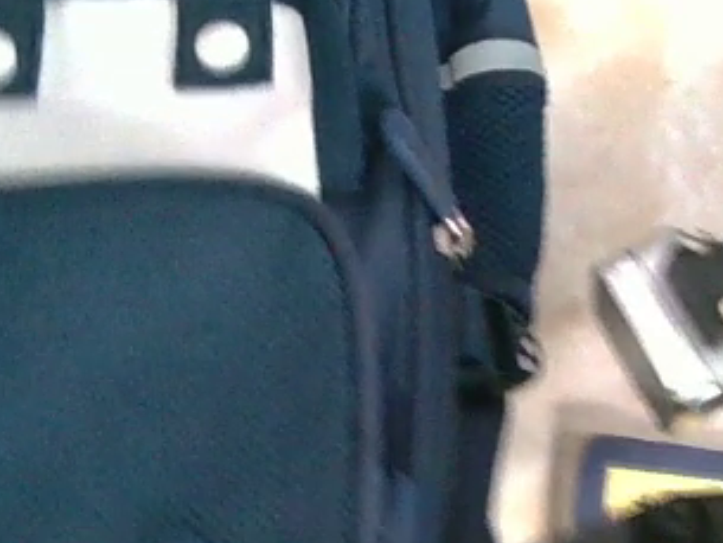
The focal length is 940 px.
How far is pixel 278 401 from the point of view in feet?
0.59

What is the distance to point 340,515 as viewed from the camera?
17.2 centimetres

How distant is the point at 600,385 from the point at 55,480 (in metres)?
0.25

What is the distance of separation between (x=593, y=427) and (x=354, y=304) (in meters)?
0.20

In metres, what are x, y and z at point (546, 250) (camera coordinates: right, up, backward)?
(0.075, 0.008, -0.379)

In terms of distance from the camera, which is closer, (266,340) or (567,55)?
(266,340)

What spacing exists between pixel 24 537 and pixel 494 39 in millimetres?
201

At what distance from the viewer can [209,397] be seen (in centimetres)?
18.1

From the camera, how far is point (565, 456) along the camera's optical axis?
356mm

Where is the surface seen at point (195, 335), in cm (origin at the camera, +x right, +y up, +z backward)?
(-3.2, -1.3, -18.5)

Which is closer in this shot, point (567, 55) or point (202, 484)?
point (202, 484)

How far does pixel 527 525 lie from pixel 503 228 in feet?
0.41

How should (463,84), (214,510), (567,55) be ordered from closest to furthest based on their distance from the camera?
(214,510) < (463,84) < (567,55)

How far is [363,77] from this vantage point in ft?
0.80

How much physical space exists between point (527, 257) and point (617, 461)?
0.345ft

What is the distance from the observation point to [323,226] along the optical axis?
197 millimetres

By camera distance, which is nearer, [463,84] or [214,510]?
[214,510]

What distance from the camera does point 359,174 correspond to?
0.762 feet

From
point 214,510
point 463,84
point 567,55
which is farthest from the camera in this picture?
point 567,55

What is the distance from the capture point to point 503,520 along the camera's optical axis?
0.34 metres

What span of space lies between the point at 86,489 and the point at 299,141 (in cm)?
9.9

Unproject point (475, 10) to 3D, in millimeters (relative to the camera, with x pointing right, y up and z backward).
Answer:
(36, 80, -297)

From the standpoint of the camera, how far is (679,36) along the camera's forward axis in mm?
433
